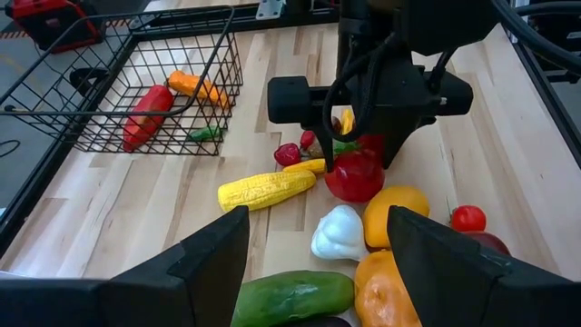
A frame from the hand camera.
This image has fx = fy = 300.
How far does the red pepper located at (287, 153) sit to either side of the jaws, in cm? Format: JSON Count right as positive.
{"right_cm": -1.9}
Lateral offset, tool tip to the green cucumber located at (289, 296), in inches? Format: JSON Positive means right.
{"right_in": -0.6}
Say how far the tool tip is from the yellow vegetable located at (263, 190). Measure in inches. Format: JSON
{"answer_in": 9.6}
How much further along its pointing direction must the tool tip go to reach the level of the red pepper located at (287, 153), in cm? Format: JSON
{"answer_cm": 27.3}
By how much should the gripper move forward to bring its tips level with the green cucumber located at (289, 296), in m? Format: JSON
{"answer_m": 0.120}
